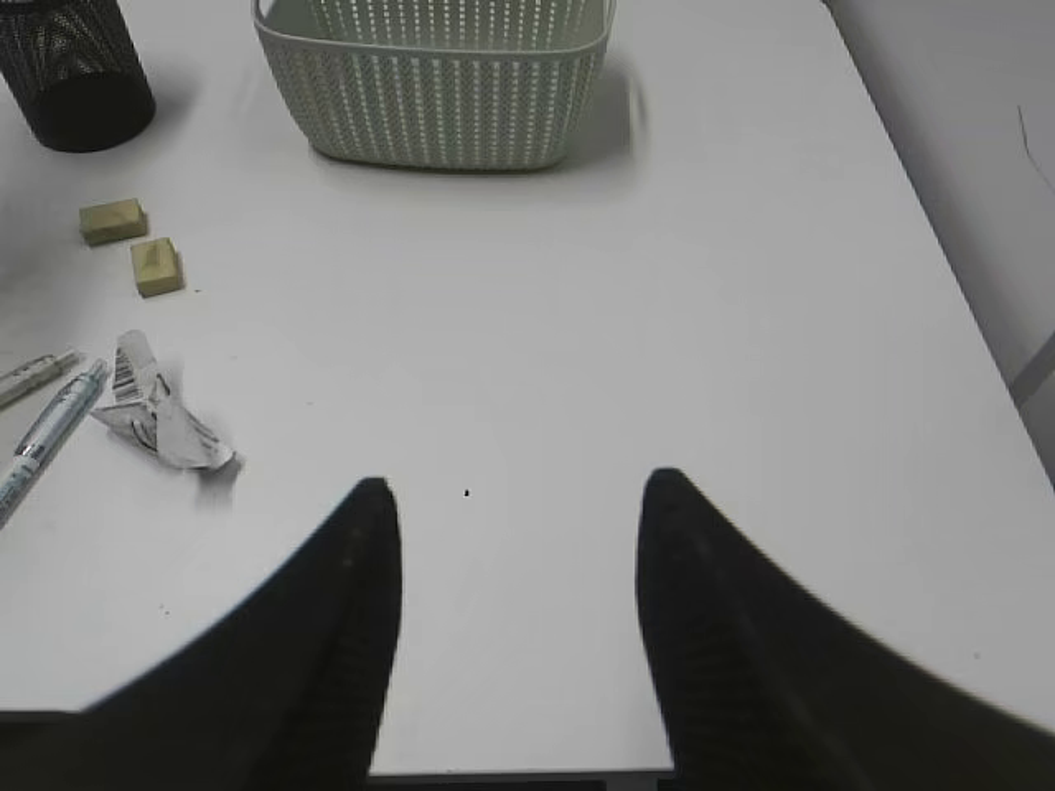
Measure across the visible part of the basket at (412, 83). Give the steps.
Real size ≈ 18.1 cm
Edges: (279, 85), (592, 85)
Size in the image = 592 − 279 = 313 px
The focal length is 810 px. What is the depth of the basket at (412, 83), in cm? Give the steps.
Depth = focal length × real size ÷ size in the image = 810 × 18.1 ÷ 313 = 46.8 cm
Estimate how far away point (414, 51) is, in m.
0.43
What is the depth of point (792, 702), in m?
0.07
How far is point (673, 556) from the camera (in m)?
0.10
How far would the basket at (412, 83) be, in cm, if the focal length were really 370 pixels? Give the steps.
Depth = focal length × real size ÷ size in the image = 370 × 18.1 ÷ 313 = 21.4 cm
